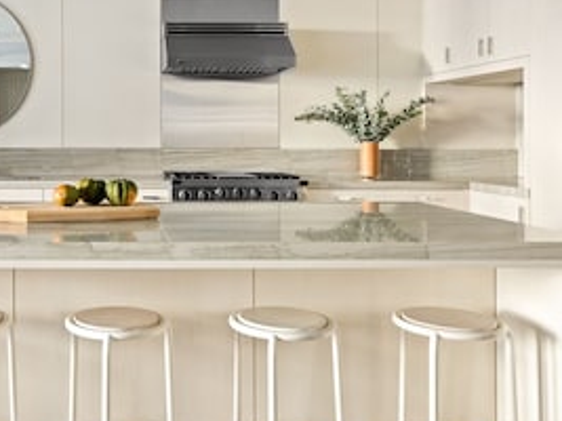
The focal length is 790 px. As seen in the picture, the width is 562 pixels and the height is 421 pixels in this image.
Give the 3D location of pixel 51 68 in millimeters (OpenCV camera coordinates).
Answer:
(-1616, -1004, 5346)

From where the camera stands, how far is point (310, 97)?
18.6 feet

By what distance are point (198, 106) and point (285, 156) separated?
2.33ft

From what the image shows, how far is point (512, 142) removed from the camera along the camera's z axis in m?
5.59

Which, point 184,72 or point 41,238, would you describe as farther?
point 184,72

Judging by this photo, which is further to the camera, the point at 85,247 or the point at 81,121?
the point at 81,121

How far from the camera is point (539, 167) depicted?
440cm

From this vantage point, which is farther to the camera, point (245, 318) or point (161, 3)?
point (161, 3)

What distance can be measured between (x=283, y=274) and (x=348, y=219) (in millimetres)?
302

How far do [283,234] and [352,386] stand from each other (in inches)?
26.9

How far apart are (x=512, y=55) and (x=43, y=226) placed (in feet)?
10.2

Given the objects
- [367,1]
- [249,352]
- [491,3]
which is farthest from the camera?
[367,1]

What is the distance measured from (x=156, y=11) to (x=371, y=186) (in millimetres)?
1927

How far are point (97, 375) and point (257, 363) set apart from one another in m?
0.53

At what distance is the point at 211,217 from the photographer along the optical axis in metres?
2.70

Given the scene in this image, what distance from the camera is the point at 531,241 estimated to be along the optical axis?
226 cm

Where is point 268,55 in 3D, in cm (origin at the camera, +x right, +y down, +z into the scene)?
(-9, -103, 523)

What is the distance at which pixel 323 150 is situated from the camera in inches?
225

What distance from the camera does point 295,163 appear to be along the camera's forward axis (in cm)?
567

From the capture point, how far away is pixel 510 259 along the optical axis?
224 centimetres

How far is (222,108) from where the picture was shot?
557 cm

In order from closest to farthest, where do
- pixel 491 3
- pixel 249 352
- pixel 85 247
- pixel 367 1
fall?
pixel 85 247 < pixel 249 352 < pixel 491 3 < pixel 367 1

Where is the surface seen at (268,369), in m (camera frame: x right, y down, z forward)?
(-0.05, 0.47, 2.39)
